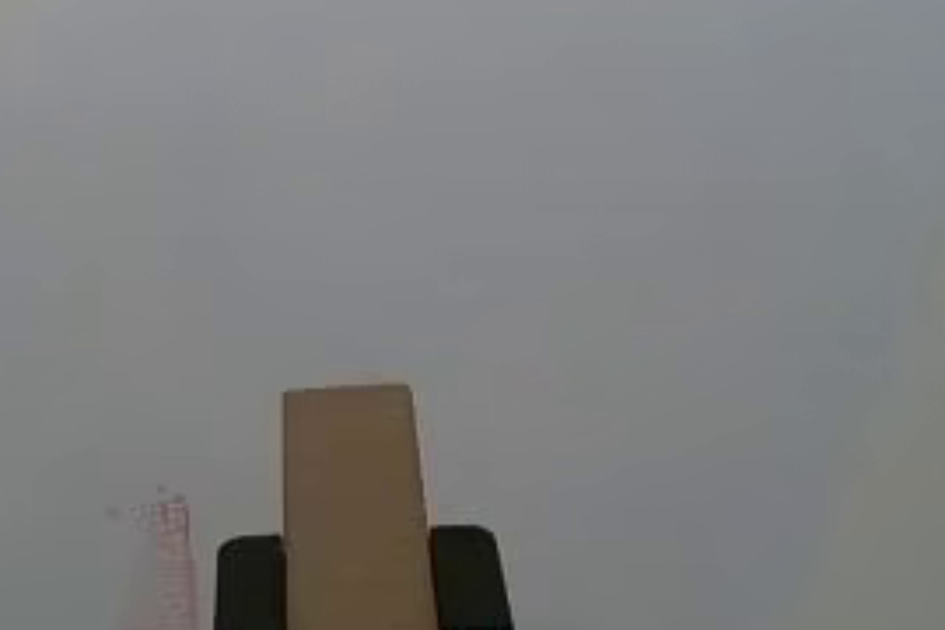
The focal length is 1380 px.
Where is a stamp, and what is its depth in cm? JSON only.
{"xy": [358, 558], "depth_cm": 16.9}
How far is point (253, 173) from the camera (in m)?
0.274
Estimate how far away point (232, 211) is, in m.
0.266
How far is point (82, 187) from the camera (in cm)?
27.4
